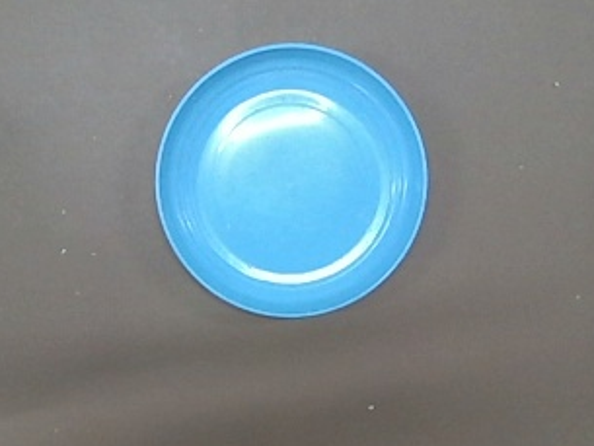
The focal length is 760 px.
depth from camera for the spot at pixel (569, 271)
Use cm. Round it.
60 centimetres
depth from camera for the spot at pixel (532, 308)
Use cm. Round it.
60 centimetres
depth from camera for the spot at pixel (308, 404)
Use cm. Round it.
59 centimetres
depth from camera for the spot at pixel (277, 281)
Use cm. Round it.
57 centimetres
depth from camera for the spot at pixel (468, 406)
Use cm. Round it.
60 centimetres
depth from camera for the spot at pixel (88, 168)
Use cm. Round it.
57 centimetres
